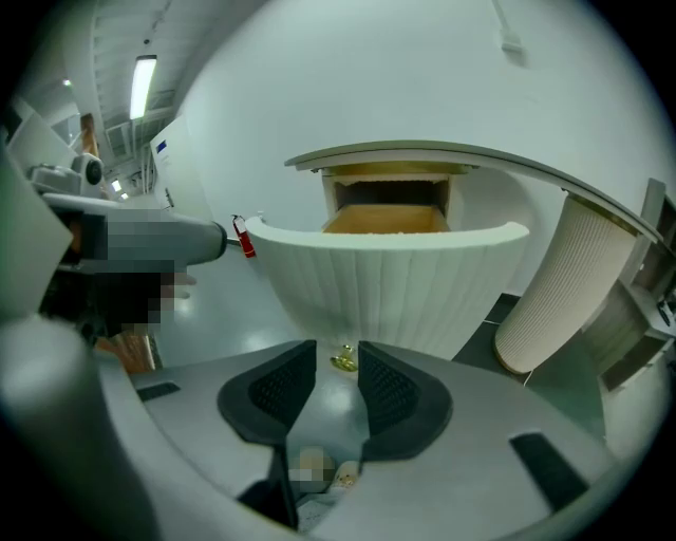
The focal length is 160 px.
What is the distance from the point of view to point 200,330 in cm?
88.2

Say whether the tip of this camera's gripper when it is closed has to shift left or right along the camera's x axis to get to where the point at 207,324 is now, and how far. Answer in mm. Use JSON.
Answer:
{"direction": "left", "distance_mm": 929}

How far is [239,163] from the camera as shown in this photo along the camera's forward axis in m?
1.119

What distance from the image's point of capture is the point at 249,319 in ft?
3.064

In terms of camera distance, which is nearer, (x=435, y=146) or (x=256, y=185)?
(x=435, y=146)

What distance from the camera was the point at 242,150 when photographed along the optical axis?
3.349 feet

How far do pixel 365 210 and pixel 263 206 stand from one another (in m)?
1.224

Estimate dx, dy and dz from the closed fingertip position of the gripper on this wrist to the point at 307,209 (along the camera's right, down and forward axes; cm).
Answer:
(-20.8, -46.0, 98.0)

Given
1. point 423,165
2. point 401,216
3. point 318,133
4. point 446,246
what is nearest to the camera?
point 446,246

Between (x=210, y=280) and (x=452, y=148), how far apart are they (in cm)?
192.4

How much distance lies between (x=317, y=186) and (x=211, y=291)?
1.291m

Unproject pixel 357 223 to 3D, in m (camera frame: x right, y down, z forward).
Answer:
(0.051, -0.115, 0.413)

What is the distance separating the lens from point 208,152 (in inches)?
48.00

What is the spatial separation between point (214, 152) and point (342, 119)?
1.455 m

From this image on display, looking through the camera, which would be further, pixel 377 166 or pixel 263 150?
pixel 263 150

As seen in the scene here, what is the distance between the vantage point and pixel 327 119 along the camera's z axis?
26.23 inches

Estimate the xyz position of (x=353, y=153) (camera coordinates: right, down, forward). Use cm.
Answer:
(2.1, -15.5, 19.1)

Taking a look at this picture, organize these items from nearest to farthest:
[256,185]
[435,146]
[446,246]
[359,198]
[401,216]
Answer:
[446,246] → [435,146] → [401,216] → [359,198] → [256,185]

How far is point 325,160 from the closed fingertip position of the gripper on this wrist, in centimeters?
24.5

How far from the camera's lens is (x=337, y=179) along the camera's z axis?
33.3cm

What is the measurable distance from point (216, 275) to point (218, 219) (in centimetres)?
97.3

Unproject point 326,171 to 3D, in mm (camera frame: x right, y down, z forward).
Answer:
(-27, -226, 346)

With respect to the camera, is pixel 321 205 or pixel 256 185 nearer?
pixel 321 205

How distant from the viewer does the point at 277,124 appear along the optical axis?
0.782 metres

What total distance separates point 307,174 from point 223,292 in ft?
3.838

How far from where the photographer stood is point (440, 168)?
23.4cm

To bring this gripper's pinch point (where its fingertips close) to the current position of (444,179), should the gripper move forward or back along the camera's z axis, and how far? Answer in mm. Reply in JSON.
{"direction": "forward", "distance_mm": 149}
